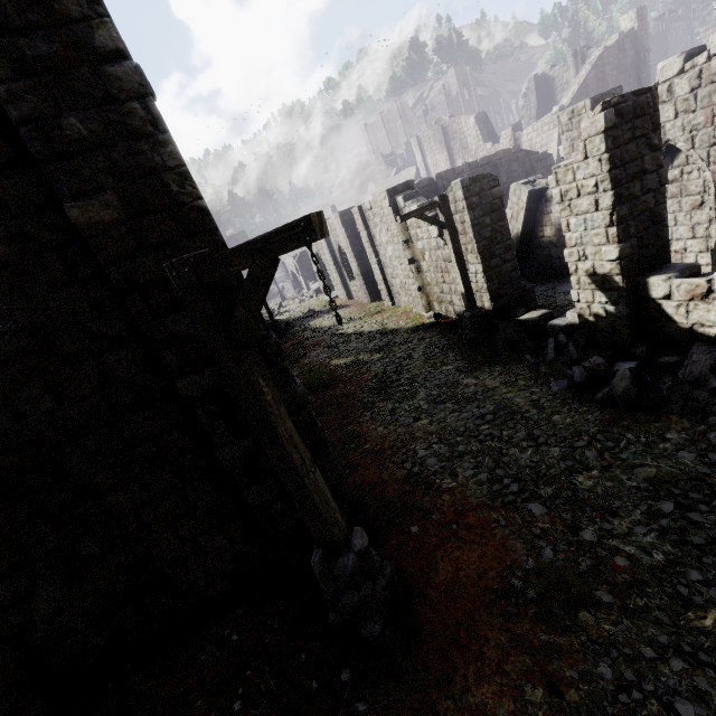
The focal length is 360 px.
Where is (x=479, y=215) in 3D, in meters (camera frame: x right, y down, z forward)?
(3.72, -4.38, 10.98)

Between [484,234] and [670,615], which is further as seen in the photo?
[484,234]

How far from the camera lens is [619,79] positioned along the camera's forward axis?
96.9 ft

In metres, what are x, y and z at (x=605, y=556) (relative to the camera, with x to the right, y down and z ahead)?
(3.04, 2.44, 4.39)

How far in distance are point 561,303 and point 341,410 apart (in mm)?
8830

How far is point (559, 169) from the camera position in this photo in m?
7.41

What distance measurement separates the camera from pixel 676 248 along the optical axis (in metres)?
11.2

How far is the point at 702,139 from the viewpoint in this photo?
9.33m

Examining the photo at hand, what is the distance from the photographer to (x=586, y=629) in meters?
3.78

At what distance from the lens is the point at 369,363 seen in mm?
13734

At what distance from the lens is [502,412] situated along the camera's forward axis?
7.90 metres

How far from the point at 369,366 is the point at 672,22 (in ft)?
300

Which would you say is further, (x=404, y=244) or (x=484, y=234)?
(x=404, y=244)

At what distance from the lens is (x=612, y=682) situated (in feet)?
10.9

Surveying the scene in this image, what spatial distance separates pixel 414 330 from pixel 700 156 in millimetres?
9901

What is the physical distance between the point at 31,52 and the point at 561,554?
8.00 m

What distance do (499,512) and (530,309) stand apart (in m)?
9.00

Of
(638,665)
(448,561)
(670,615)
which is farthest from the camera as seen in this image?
(448,561)

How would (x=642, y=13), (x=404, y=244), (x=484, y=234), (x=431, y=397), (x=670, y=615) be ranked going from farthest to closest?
(x=642, y=13)
(x=404, y=244)
(x=484, y=234)
(x=431, y=397)
(x=670, y=615)

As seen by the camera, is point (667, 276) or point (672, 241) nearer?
point (667, 276)

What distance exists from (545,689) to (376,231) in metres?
18.8

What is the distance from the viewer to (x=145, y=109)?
12.5 ft

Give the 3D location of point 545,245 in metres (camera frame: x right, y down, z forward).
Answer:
(8.19, -4.91, 15.65)
